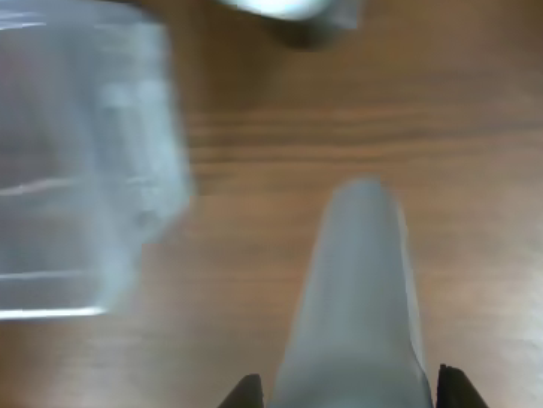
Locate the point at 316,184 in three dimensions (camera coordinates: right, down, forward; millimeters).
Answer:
(26, -11, 268)

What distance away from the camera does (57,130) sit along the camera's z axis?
296 mm

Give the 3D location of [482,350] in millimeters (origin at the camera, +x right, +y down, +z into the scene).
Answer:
(128, 89, 277)

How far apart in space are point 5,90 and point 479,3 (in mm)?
260

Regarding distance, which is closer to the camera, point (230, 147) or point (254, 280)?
point (230, 147)

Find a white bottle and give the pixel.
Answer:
(355,329)

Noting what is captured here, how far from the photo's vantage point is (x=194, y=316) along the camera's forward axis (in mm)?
321

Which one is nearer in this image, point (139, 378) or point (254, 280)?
point (254, 280)

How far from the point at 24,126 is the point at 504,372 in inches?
12.71

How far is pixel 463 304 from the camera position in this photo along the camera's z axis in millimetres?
270

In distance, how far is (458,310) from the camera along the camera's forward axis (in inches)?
10.70

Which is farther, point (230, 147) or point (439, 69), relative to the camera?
point (230, 147)

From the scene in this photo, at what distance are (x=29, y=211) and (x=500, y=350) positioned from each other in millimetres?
304

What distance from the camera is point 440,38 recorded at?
227 millimetres

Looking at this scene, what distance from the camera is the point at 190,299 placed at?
1.038 ft

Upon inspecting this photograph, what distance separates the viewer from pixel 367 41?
0.774 ft

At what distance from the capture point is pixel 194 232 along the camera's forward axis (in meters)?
0.298

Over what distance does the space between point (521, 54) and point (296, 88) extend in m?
0.111
